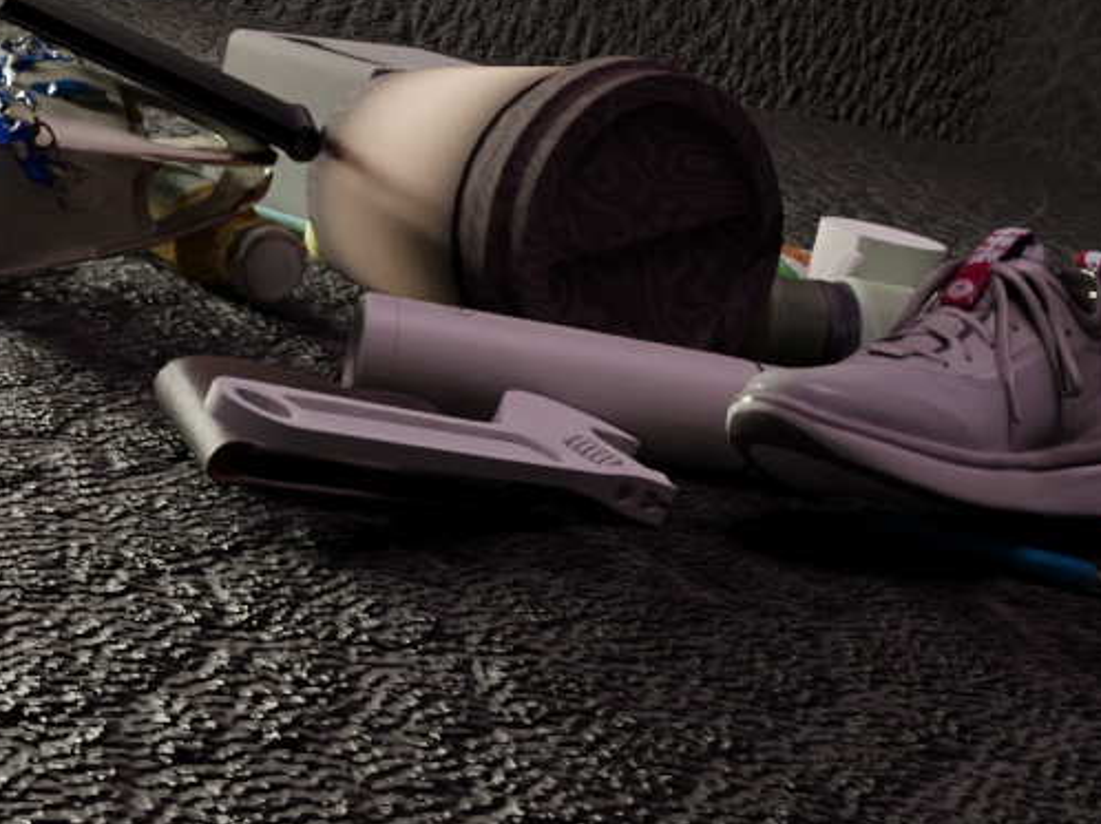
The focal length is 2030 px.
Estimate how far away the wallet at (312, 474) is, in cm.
78.3
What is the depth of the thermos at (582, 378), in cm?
90.0
